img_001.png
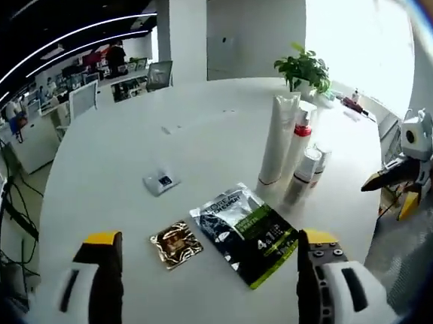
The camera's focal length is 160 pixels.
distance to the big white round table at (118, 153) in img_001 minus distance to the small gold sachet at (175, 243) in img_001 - 175 mm
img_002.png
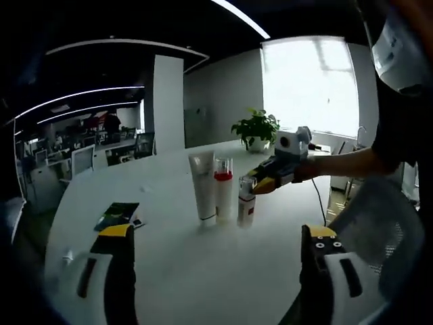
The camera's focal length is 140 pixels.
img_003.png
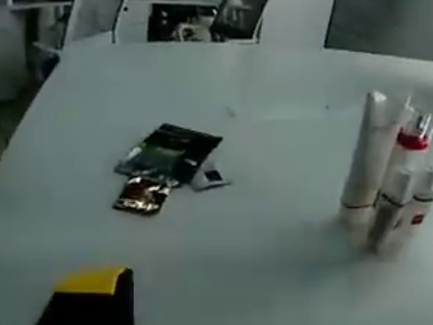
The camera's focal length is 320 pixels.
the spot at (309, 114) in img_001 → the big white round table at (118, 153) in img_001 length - 458 mm
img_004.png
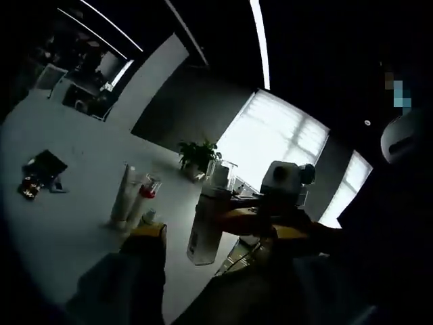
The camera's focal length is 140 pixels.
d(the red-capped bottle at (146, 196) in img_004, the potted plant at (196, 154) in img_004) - 827 mm
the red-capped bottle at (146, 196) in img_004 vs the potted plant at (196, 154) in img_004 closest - the red-capped bottle
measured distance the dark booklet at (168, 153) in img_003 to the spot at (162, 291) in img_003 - 239 mm
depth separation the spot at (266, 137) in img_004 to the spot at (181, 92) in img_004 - 671 mm
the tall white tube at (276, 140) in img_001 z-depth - 207 mm
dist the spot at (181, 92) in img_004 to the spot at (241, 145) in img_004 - 2043 mm
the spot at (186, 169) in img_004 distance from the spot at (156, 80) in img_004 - 2454 mm
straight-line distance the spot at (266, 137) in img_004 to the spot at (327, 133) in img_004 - 1293 mm
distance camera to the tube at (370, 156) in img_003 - 320 mm
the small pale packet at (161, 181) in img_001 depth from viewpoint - 304 mm
